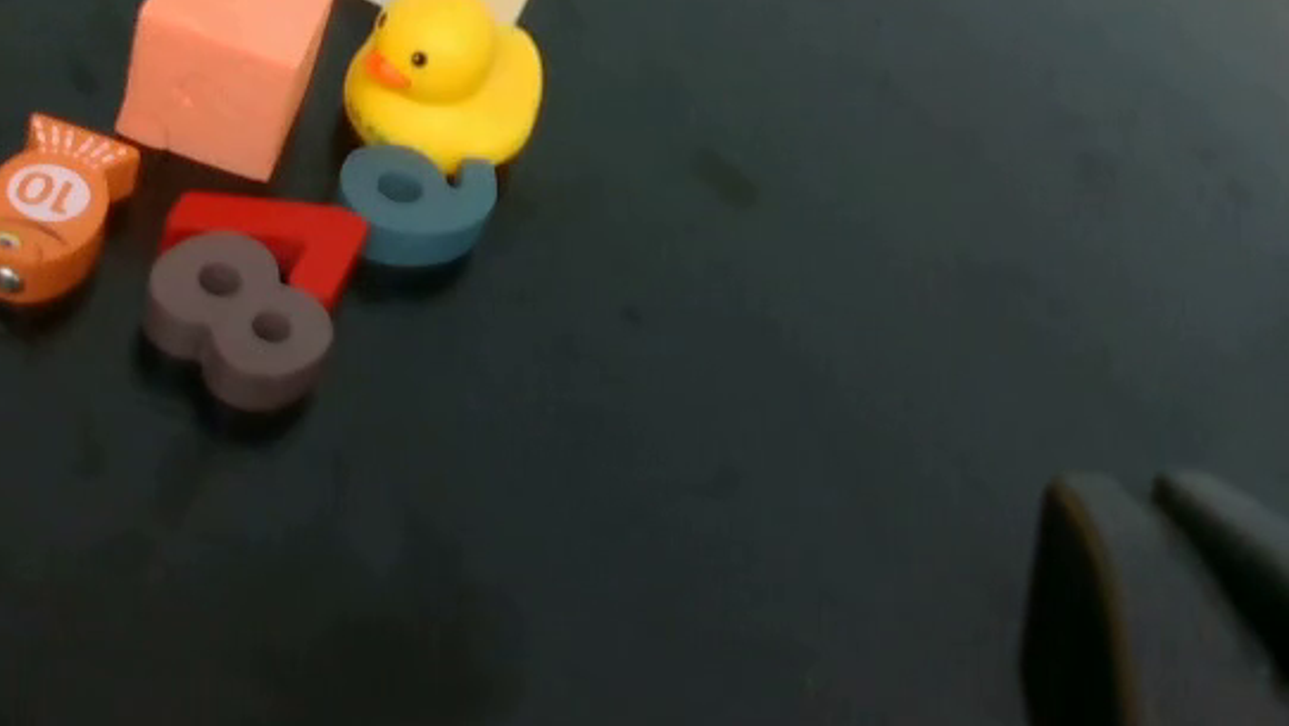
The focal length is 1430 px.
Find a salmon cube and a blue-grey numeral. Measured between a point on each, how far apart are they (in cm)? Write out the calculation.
Salmon cube: at (231, 53), depth ≈ 31.0 cm
Blue-grey numeral: at (422, 203), depth ≈ 32.8 cm
Offset in the image plane ≈ 5.1 cm
Depth offset = 32.8 - 31.0 = 1.8 cm
Straight-line distance = √(offset in the image plane² + depth offset²) = √(5.1² + 1.8²) = 5.4 cm
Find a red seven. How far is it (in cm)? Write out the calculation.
Position in the image: (267, 243)
Opposite edges: (177, 201), (354, 264)
Apparent size = √((354 - 177)² + (264 - 201)²) = 188 px
Physical size ≈ 3.9 cm
Depth = focal length × physical size / apparent size = 1430 × 3.9 / 188 = 29.7 cm
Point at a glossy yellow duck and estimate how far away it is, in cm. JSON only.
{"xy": [441, 77], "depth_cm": 33.3}
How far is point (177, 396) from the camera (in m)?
0.284
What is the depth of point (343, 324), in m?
0.309
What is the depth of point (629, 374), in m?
0.327
